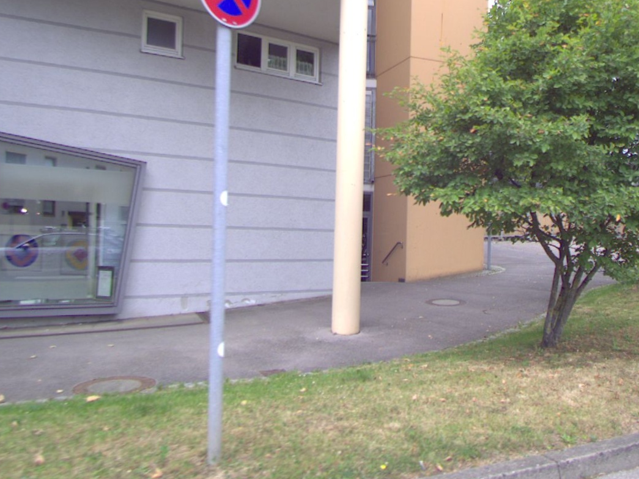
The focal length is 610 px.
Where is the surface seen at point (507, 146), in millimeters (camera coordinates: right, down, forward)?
(1816, -865, 5702)

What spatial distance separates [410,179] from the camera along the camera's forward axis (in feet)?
19.8

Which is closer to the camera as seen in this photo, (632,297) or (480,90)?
(480,90)

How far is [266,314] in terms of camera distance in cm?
1004

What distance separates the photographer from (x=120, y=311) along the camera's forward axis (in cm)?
992

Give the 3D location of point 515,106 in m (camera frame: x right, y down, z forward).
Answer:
(1.81, -1.18, 5.45)

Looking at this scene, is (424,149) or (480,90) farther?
(424,149)

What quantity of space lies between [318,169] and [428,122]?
5.96m

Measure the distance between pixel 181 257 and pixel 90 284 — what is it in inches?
58.3

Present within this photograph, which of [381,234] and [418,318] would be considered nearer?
[418,318]

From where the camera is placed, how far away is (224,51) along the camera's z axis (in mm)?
3374

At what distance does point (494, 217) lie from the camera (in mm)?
5631

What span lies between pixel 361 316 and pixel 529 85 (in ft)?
16.4

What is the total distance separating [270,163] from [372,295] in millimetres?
3089

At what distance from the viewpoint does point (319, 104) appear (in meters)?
12.0

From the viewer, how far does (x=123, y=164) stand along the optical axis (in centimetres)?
1013

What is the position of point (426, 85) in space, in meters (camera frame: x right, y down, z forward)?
(1.14, -1.57, 6.32)

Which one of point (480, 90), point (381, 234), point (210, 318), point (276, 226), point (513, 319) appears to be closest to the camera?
point (480, 90)

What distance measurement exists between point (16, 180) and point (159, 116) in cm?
239

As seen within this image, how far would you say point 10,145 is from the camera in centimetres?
956

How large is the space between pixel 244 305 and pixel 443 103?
6.19m

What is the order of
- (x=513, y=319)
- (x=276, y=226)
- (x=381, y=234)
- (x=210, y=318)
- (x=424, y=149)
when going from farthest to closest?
(x=381, y=234)
(x=276, y=226)
(x=210, y=318)
(x=513, y=319)
(x=424, y=149)

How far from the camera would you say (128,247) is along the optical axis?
9961 millimetres
